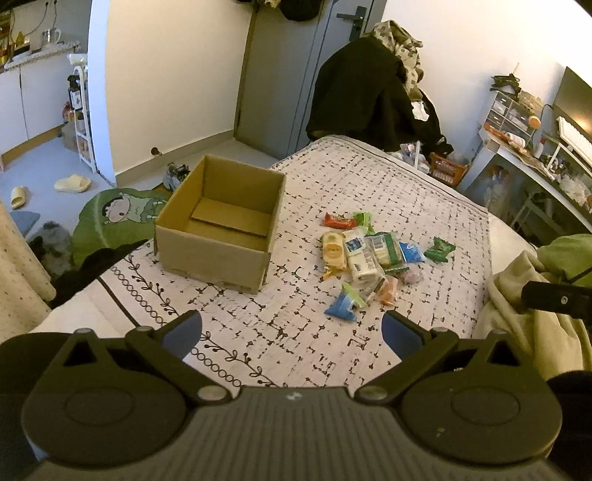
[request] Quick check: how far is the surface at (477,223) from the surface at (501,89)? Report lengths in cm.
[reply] 66.3
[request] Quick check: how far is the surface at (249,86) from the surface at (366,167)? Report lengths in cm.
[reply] 119.0
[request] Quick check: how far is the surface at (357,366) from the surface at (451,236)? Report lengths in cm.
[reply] 41.6
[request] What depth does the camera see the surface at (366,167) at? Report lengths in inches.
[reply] 28.7
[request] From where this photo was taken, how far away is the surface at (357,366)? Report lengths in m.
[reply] 0.323
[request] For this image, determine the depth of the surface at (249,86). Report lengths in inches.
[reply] 58.9
